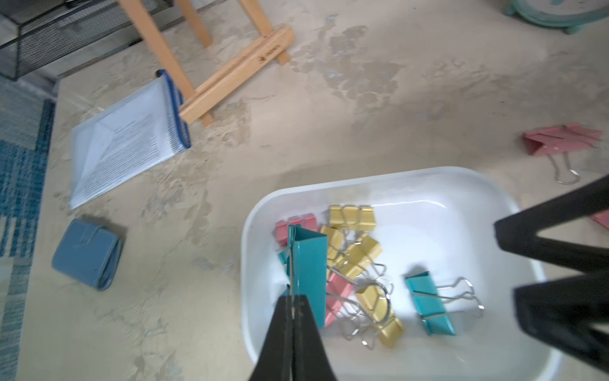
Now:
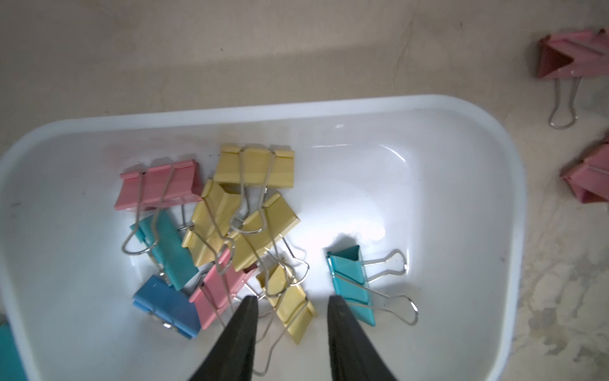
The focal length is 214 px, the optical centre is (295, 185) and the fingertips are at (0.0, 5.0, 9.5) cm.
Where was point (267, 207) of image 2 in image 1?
[360, 241]
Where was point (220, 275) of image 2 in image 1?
[332, 285]
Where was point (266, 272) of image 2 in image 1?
[363, 289]
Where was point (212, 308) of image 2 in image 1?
[328, 309]
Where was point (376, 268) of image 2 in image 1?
[448, 292]
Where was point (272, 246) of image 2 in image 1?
[365, 269]
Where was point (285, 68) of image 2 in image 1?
[362, 164]
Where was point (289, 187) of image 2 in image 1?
[373, 227]
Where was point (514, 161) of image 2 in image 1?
[509, 199]
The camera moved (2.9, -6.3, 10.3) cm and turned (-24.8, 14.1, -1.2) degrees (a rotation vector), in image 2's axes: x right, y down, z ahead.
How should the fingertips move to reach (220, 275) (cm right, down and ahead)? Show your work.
Match in image 1: (332, 285)
Lens distortion: small
Corrected for the turn = (332, 285) rotated by (24.8, -14.1, 1.2) degrees = (276, 185)
Shift in y = 185 - 275 = -90 px
Pixels from centre = 185 - 185 = 0 px
Depth = (focal length · move down - pixels from centre · move ahead) / shift = (214 · (-6.3) - 0 · 10.3) / (-90) = (-1348.2 - 0) / (-90) = -1348.2 / (-90) = 15.0 cm
Right of the camera ≈ -5.3 cm
Down from the camera ≈ 5.9 cm
From the fingertips = (right, down, depth) - fingertips = (-5.3, 5.9, 15.0) - (0.0, 5.0, 9.5) = (-5.3, 0.9, 5.5) cm
Is that point where the fingertips would close? no
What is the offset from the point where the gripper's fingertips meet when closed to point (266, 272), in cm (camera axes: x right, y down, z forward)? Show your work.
Match in image 1: (363, 289)
Lens distortion: small
Corrected for the turn = (363, 289) rotated by (24.8, -14.1, 1.2) degrees = (303, 187)
Shift in y = 187 - 272 = -85 px
Pixels from centre = 187 - 185 = 2 px
Depth = (focal length · move down - pixels from centre · move ahead) / shift = (214 · (-6.3) - 2 · 10.3) / (-85) = (-1348.2 - 20.6) / (-85) = -1368.8 / (-85) = 16.1 cm
Right of the camera ≈ -2.2 cm
Down from the camera ≈ 6.2 cm
From the fingertips = (right, down, depth) - fingertips = (-2.2, 6.2, 16.1) - (0.0, 5.0, 9.5) = (-2.2, 1.2, 6.6) cm
Is that point where the fingertips would close? no
